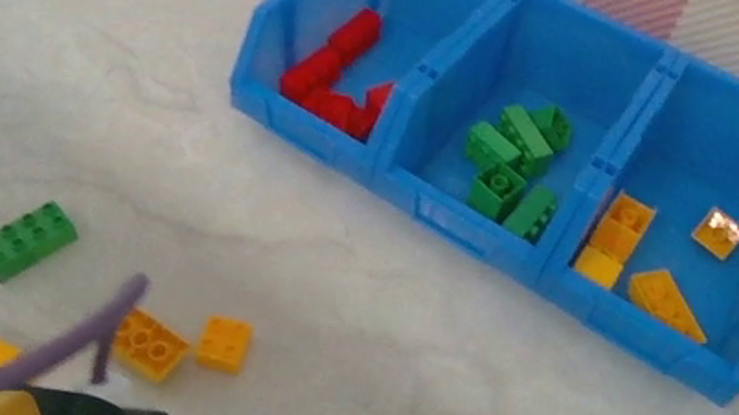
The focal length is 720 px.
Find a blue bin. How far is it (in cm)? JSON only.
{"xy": [539, 48], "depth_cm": 68.7}
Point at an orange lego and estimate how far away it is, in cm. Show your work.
Position in the image: (147, 346)
Edge pixels: (133, 367), (162, 325)
Span in the image = sqrt((162 - 133)^2 + (367 - 325)^2) = 51 px
True span: about 3.3 cm
Depth = focal length * true span / span in the image = 720 * 3.3 / 51 = 46.6 cm
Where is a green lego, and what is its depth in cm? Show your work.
Position in the image: (21, 245)
Edge pixels: (15, 220), (38, 260)
Span in the image = sqrt((38 - 15)^2 + (260 - 220)^2) = 46 px
True span: about 3.5 cm
Depth = focal length * true span / span in the image = 720 * 3.5 / 46 = 54.8 cm
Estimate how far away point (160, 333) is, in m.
0.498
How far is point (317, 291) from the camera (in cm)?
55.5
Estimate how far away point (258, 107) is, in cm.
62.0
